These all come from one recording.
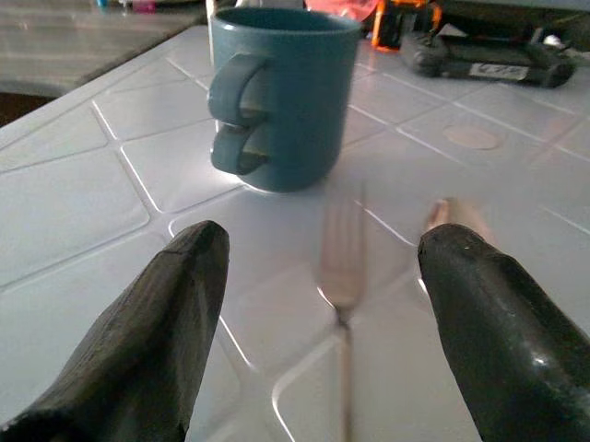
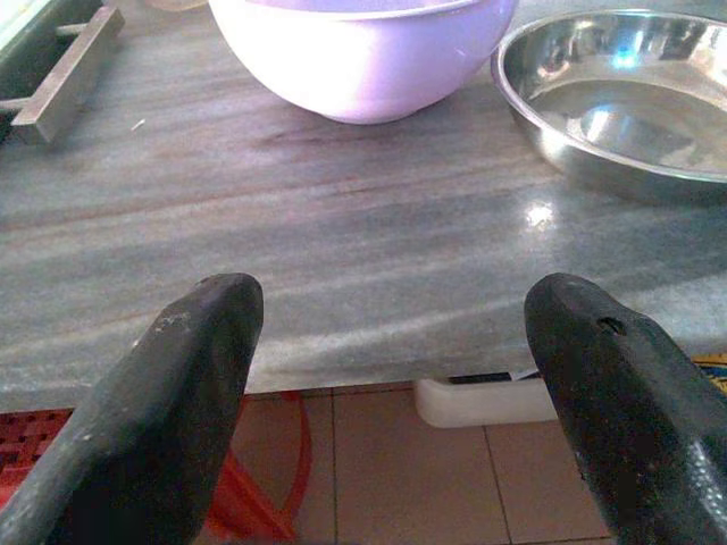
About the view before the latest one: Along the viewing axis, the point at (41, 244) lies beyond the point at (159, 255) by 102 mm.
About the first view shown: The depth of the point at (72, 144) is 265 mm.
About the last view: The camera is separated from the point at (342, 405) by 870 mm.
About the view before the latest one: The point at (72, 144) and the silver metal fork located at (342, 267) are 217 mm apart.
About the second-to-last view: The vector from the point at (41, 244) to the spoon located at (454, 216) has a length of 208 mm.
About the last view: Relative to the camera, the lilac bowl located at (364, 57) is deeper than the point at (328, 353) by 21 mm.
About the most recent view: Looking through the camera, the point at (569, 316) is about 82 mm away.
